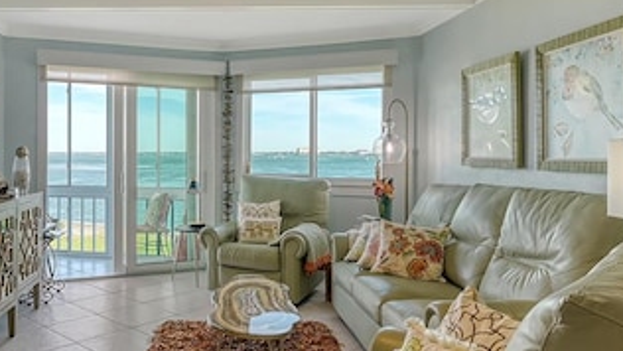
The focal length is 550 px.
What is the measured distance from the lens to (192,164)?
5663 millimetres

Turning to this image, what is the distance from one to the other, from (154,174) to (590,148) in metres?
3.66

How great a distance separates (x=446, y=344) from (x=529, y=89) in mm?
2601

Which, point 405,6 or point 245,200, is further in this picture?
point 245,200

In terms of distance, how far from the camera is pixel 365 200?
5542mm

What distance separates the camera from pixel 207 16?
4.49 m

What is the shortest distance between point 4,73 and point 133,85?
1.19 meters

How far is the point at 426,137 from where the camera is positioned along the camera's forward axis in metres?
5.23

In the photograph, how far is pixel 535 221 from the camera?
3.28m

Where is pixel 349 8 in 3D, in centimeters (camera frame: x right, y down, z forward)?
(25, -125, 427)

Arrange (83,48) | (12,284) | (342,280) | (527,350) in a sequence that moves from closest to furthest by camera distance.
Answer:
(527,350), (12,284), (342,280), (83,48)

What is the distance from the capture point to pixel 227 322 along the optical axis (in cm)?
273

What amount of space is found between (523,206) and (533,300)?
0.82 metres

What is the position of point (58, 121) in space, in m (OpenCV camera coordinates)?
(-2.41, -0.52, 4.88)

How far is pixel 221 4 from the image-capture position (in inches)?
157

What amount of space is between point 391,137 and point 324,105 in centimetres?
98

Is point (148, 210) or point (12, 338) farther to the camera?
point (148, 210)

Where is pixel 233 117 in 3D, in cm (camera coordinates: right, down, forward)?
(-84, -61, 573)

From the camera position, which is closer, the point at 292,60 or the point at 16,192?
the point at 16,192

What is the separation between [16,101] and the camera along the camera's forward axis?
180 inches

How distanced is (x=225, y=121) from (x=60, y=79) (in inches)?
68.3

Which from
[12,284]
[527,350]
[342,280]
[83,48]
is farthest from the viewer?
[83,48]

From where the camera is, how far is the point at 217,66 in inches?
221
